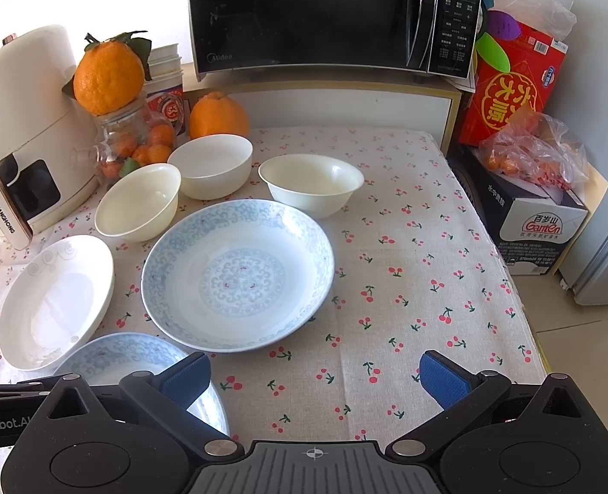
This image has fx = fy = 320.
Of point 554,106 and point 431,380, is the latter farther from the camera?
No.
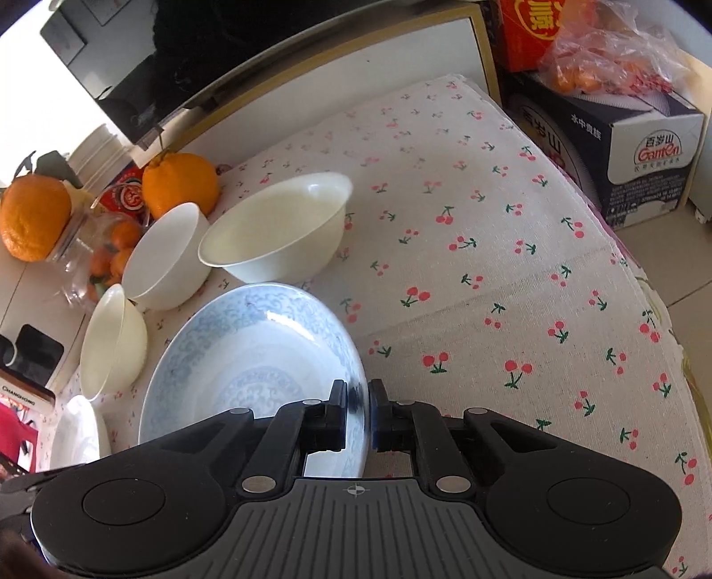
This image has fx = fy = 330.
Of point 347,112 and point 597,225, is the latter farther from the camera?
No.
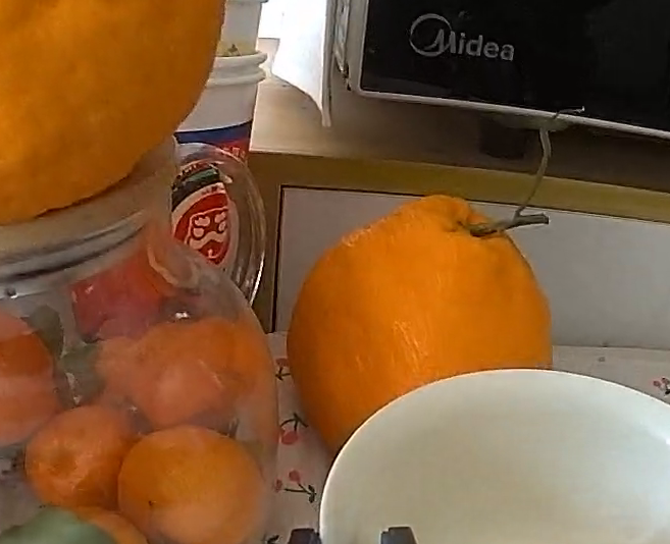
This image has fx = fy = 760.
Of point 226,373 and point 198,225, is the latter farther from the camera?
Yes.
